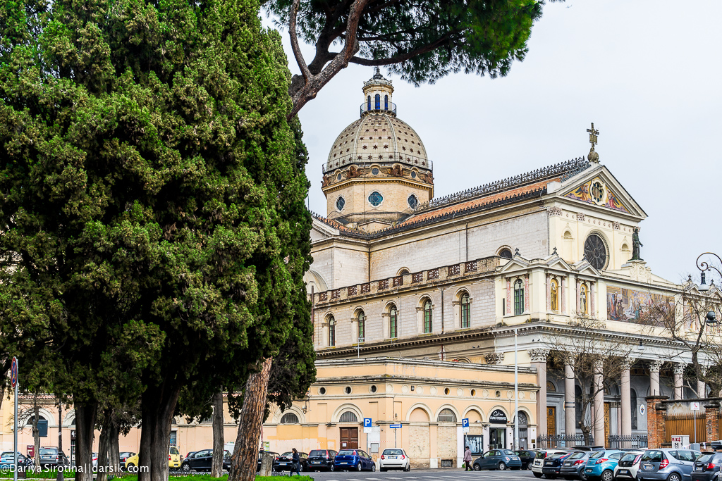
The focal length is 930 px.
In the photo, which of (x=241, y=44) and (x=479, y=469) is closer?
(x=241, y=44)

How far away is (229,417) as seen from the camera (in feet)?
175

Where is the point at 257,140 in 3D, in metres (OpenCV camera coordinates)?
(-2.22, -2.13, 19.89)

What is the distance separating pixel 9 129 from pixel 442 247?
48087 millimetres

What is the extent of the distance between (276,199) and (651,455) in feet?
54.9

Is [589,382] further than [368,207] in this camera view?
No

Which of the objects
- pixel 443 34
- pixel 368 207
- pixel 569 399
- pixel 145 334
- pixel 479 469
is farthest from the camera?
pixel 368 207

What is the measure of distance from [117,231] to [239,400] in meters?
18.3

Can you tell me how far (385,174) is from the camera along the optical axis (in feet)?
252

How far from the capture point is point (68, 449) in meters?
57.0

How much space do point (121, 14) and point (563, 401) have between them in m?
43.7

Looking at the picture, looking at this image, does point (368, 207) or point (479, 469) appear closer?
point (479, 469)

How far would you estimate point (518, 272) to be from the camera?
53.6 m

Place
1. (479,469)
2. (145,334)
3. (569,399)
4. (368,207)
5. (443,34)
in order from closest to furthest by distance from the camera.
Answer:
(145,334) → (443,34) → (479,469) → (569,399) → (368,207)

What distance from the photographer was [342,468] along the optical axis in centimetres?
4275

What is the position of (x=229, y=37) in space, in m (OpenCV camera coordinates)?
(-2.83, -4.38, 20.11)

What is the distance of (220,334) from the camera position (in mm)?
18469

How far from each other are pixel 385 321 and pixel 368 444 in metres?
16.1

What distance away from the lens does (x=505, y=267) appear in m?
54.4

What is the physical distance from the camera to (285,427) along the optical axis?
50.7 m

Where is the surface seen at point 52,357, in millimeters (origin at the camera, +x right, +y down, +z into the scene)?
(-6054, 2297, 18312)

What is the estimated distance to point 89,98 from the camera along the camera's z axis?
18.0m

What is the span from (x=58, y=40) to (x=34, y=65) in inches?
27.0
